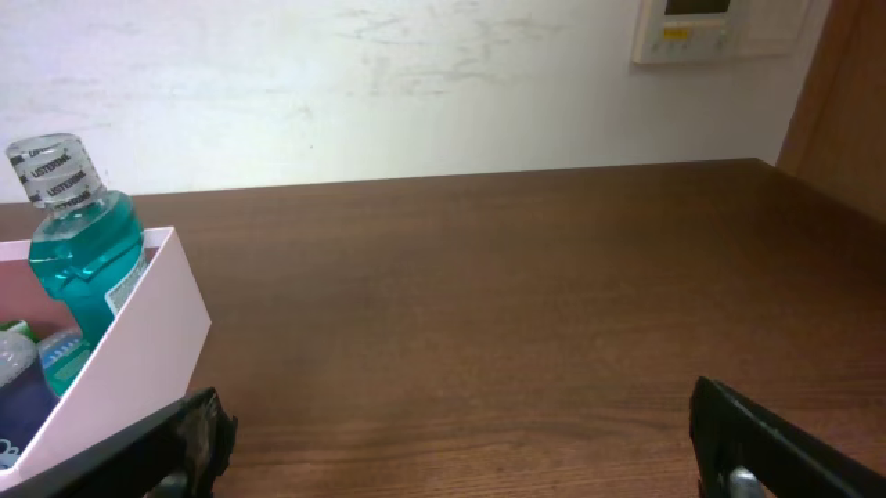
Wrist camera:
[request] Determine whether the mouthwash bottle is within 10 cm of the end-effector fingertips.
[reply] no
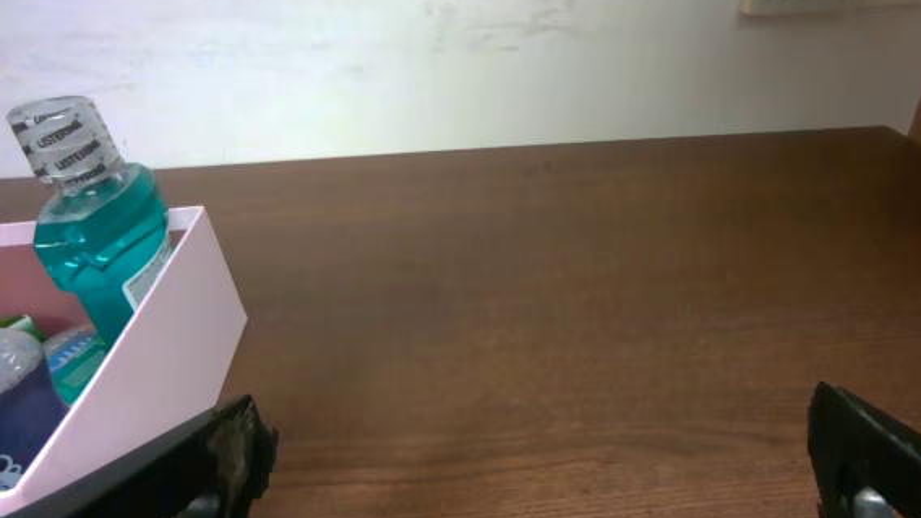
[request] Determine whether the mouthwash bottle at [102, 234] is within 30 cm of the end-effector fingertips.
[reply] yes
